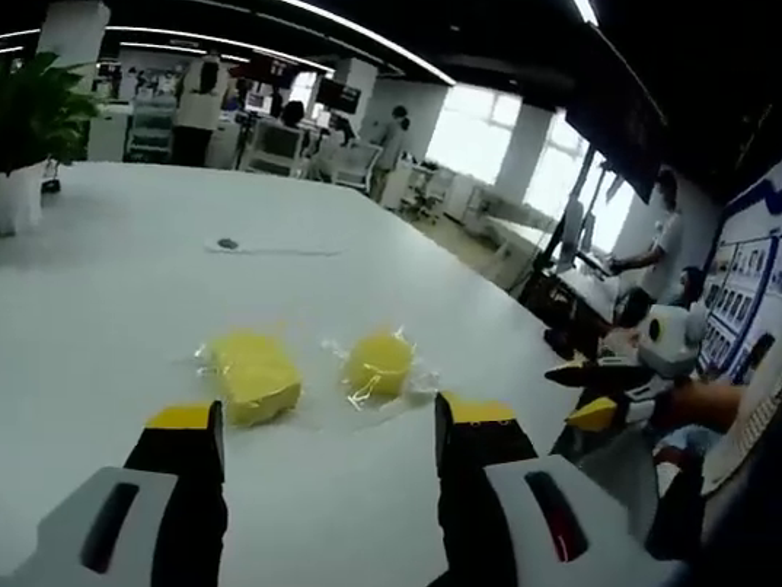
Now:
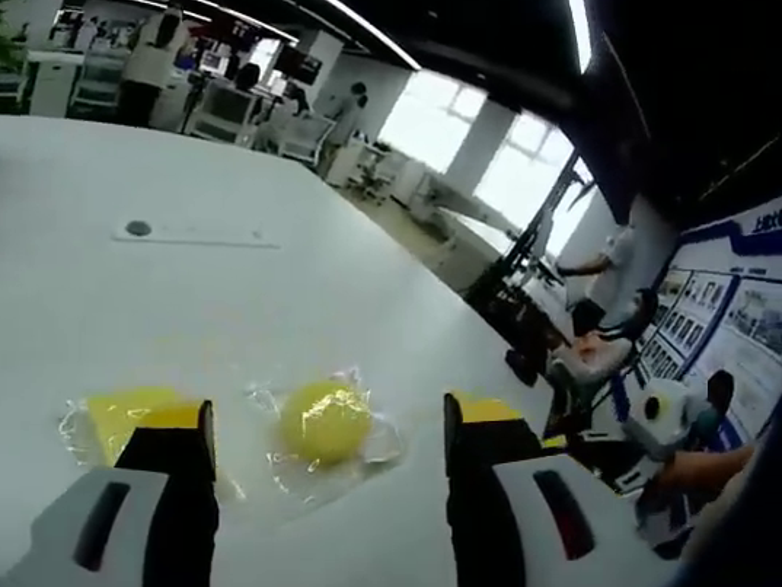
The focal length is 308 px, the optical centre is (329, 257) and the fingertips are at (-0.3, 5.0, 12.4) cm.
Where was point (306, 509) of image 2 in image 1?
[371, 422]
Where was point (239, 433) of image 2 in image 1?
[319, 374]
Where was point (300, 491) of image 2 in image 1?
[366, 410]
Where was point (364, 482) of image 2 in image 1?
[413, 409]
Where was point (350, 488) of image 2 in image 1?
[403, 411]
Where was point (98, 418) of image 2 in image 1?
[220, 350]
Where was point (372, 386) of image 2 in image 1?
[416, 341]
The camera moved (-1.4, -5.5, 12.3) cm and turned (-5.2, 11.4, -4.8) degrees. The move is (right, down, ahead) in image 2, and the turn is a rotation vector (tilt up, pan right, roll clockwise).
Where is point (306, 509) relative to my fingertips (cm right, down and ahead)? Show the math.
In image 1: (371, 422)
Lens distortion: too large to triangulate
Estimated depth ≈ 19.1 cm
Right of the camera ≈ -1.9 cm
Down from the camera ≈ 20.7 cm
Offset = (right, down, depth) − fingertips = (-1.9, 20.7, 19.1) − (-0.3, 5.0, 12.4) = (-1.6, 15.7, 6.7) cm
Would closing now pinch that exact spot? no
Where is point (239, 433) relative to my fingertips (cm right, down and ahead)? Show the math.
In image 1: (319, 374)
Lens distortion: too large to triangulate
Estimated depth ≈ 23.0 cm
Right of the camera ≈ -7.8 cm
Down from the camera ≈ 15.3 cm
Offset = (right, down, depth) − fingertips = (-7.8, 15.3, 23.0) − (-0.3, 5.0, 12.4) = (-7.5, 10.3, 10.6) cm
Would closing now pinch that exact spot? no
